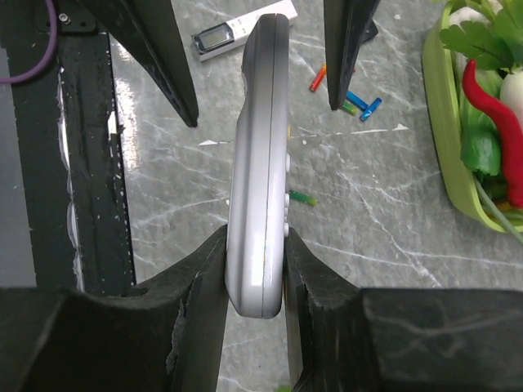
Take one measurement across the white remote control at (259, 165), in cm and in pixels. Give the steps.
Real size ≈ 2.2 cm
Edges: (234, 163), (288, 168)
Apparent size = √((288 − 234)² + (168 − 163)²) = 54 px
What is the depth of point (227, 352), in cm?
45.2
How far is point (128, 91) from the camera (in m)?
0.430
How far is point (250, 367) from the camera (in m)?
0.458
